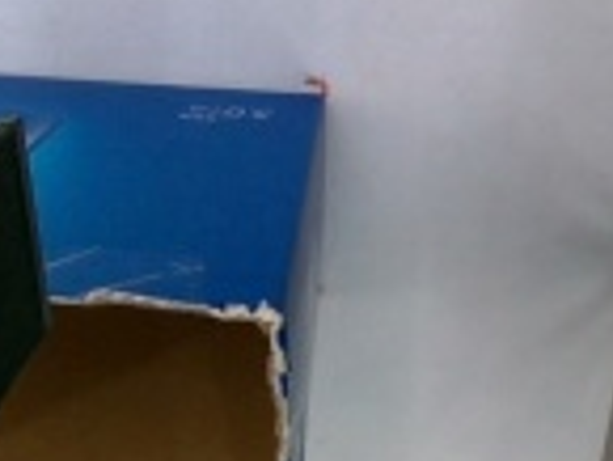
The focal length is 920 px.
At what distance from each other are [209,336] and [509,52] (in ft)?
0.53

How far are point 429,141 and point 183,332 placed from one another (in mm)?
124

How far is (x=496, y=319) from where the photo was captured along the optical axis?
1.360 feet

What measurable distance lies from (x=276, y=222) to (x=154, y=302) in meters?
0.05

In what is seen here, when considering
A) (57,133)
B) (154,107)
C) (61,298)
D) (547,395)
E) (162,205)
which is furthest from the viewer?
(547,395)

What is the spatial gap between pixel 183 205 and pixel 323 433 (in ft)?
0.67

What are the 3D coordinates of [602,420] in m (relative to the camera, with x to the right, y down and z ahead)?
(0.141, 0.090, 0.436)

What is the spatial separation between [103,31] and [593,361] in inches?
10.25

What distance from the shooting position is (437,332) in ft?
1.38

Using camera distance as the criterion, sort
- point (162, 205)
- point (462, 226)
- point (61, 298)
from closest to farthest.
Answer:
point (61, 298), point (162, 205), point (462, 226)

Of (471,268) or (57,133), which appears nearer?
(57,133)

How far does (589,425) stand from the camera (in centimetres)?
43.7

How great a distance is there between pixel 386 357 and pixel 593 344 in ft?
0.31

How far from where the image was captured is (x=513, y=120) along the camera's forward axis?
14.60 inches

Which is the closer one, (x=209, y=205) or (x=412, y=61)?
(x=209, y=205)

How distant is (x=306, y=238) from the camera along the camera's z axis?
0.29m

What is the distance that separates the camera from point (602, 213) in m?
0.39

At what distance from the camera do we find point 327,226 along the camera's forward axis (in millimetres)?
399

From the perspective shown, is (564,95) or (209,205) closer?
(209,205)

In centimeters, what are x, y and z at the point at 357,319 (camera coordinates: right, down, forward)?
(2.4, 3.9, 41.9)

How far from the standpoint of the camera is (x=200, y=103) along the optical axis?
0.36 meters

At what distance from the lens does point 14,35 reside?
0.37m

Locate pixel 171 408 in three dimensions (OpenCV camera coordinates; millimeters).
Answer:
(-46, 61, 330)
